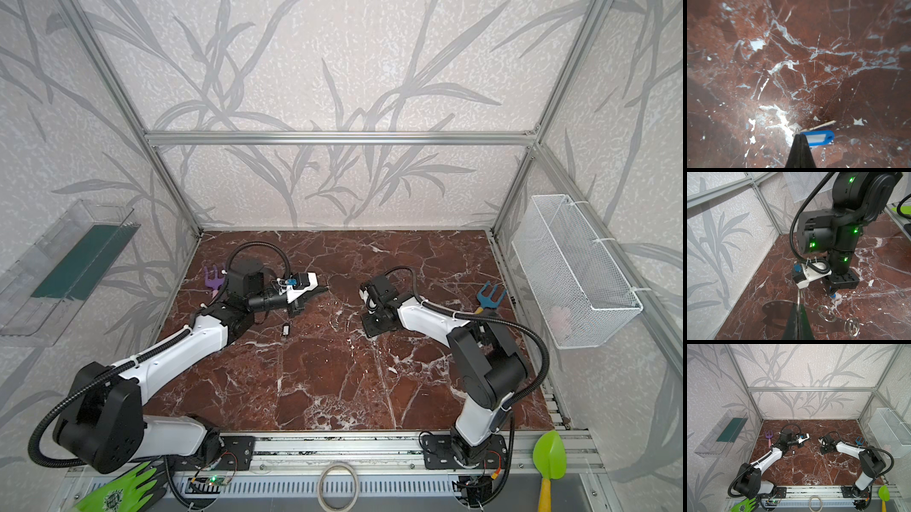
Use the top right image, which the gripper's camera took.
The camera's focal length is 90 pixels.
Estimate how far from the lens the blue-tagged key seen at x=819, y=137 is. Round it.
Approximately 11 cm.
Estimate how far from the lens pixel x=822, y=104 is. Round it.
Approximately 12 cm.
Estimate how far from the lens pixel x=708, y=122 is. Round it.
Approximately 14 cm.
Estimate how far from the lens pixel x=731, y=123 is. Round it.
Approximately 14 cm.
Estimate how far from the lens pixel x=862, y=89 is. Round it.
Approximately 11 cm.
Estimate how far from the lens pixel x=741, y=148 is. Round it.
Approximately 14 cm.
